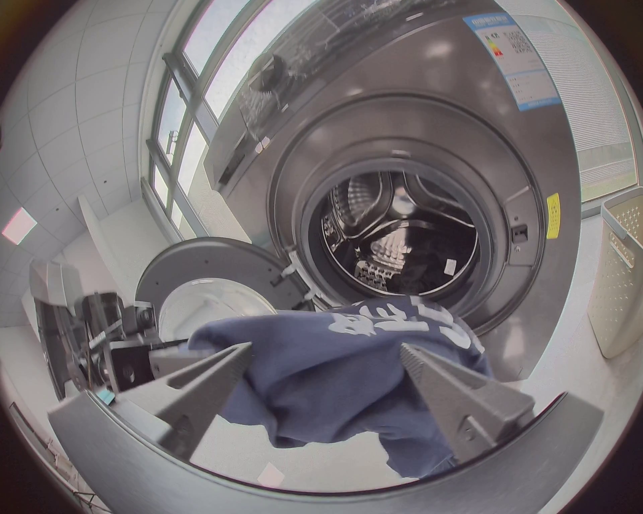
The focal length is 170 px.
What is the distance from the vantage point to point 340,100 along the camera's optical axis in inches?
6.11

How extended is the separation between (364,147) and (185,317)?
0.436 m

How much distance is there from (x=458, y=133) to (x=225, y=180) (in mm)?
404

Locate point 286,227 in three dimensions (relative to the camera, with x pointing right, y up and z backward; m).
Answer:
(-0.071, 0.056, -0.336)

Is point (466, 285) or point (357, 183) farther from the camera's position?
point (357, 183)

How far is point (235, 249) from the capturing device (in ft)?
1.036

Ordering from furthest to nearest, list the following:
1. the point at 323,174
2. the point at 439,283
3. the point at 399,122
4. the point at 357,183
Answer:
the point at 357,183 → the point at 439,283 → the point at 323,174 → the point at 399,122

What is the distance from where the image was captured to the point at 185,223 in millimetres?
2437

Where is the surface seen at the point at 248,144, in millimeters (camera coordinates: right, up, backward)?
(-122, 183, -243)

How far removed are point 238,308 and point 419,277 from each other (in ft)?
1.239

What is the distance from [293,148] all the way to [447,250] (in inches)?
13.31

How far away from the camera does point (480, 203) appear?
0.149 metres

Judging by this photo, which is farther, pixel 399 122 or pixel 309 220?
pixel 309 220

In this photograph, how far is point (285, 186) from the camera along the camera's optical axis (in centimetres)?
27.7

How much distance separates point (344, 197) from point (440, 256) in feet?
1.173

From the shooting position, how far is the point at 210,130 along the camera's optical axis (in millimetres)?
1060

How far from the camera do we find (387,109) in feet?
0.477

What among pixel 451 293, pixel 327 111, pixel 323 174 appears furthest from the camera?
pixel 451 293

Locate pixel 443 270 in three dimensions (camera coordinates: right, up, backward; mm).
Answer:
(248, -30, -312)

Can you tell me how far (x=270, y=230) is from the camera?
1.165 ft

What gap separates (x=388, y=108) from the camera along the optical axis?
0.474 feet

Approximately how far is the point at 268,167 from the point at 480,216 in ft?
1.009

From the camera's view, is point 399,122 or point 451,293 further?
point 451,293
